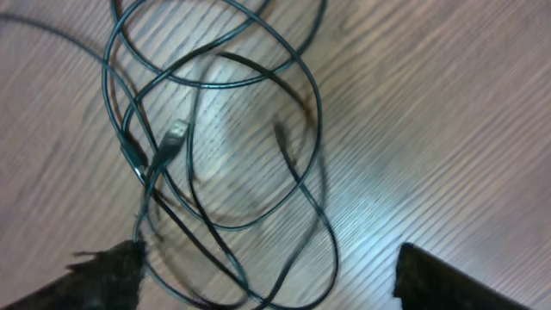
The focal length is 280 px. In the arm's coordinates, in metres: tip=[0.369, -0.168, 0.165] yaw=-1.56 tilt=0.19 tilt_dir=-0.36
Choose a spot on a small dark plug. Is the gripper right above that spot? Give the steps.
Small dark plug: pixel (280, 133)
Spot straight below the gripper: (261, 145)
Gap right in the image ≈ 0.017 m
Gap up in the image ≈ 0.011 m
Image right, in the arm's axes = (cos(yaw), sin(yaw)) = (cos(-1.56), sin(-1.56)) = (0.011, -1.000)
Image up, in the arm's axes = (-sin(yaw), cos(yaw)) = (1.000, 0.011)
Move = gap right × image right + gap up × image up = 0.017 × (0.011, -1.000) + 0.011 × (1.000, 0.011) = (0.011, -0.017) m
Target = tip + move = (0.369, -0.168) + (0.011, -0.017) = (0.380, -0.185) m
Length of the move = √(0.011² + (-0.017)²) = 0.02025 m
Lined up (within 0.02 m)? 0.02025 ≥ 0.02, so no
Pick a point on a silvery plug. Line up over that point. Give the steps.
Silvery plug: pixel (175, 133)
Spot straight below the gripper: (261, 145)
Gap right in the image ≈ -0.078 m
Gap up in the image ≈ 0.012 m
Image right, in the arm's axes = (cos(yaw), sin(yaw)) = (cos(-1.56), sin(-1.56)) = (0.011, -1.000)
Image up, in the arm's axes = (-sin(yaw), cos(yaw)) = (1.000, 0.011)
Move = gap right × image right + gap up × image up = -0.078 × (0.011, -1.000) + 0.012 × (1.000, 0.011) = (0.011, 0.078) m
Target = tip + move = (0.369, -0.168) + (0.011, 0.078) = (0.380, -0.090) m
Length of the move = √(0.011² + 0.078²) = 0.079 m
Lined up already (within 0.02 m)? 0.079 ≥ 0.02, so no
